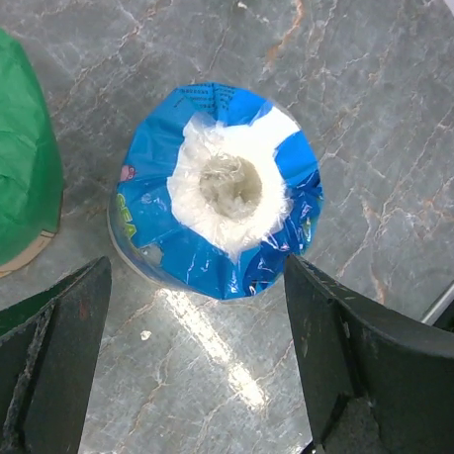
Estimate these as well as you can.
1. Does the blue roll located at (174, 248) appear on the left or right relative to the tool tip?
left
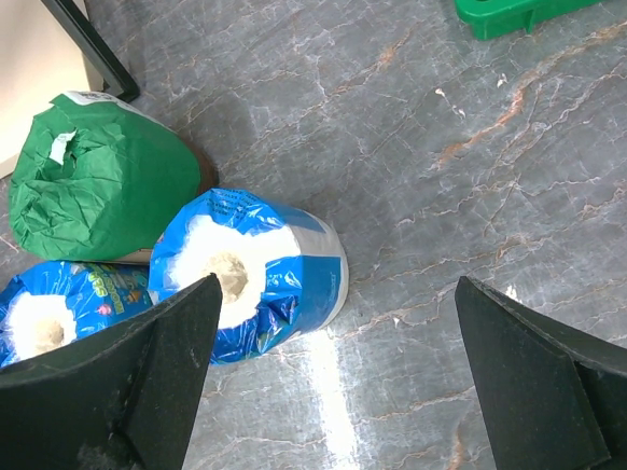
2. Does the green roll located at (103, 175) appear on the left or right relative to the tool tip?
left
